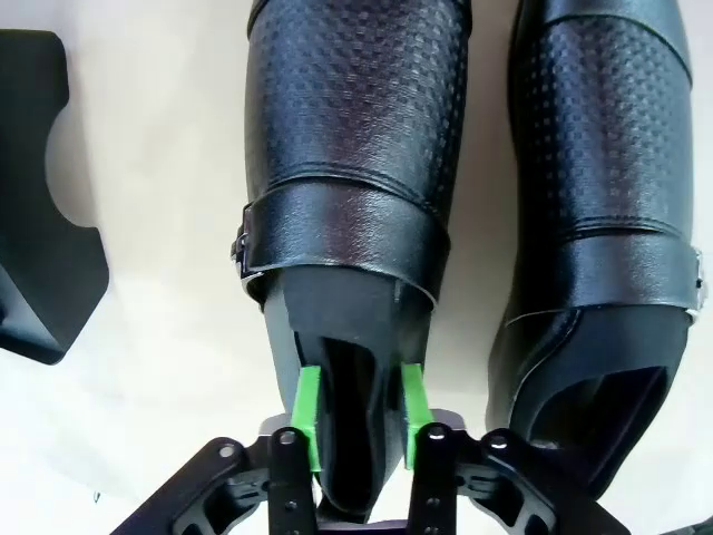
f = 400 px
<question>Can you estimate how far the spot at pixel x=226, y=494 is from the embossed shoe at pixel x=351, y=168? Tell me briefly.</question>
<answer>Roughly 9.1 centimeters.</answer>
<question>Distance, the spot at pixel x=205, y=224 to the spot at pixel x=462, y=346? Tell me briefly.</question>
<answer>15.6 centimeters or so.</answer>
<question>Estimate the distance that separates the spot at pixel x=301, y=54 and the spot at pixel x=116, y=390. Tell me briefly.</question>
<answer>approx 30.7 centimeters</answer>
